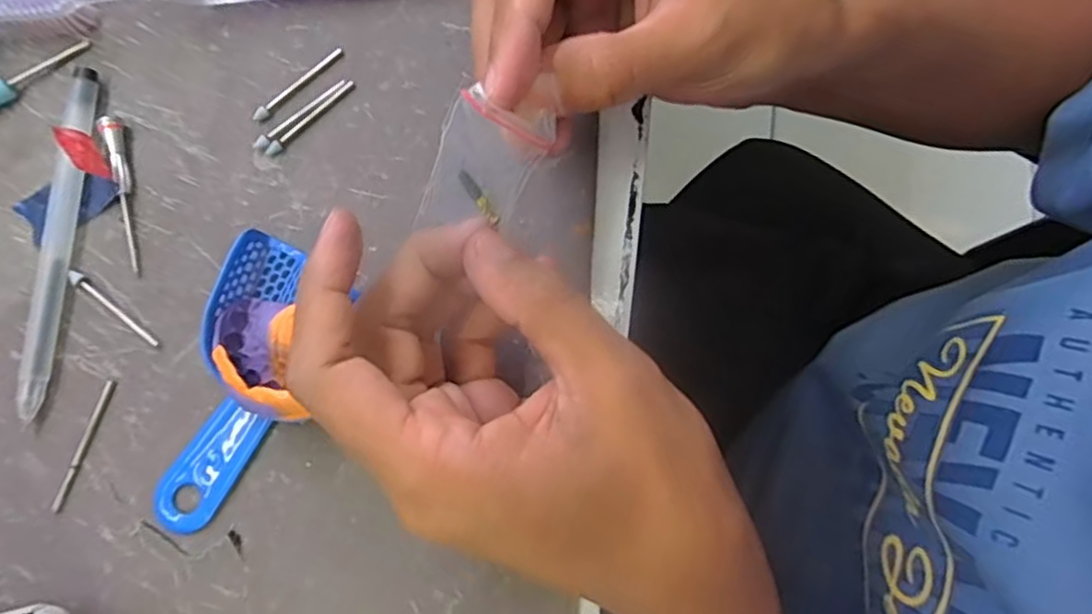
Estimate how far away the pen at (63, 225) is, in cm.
24.3
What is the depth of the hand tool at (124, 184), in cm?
24.7
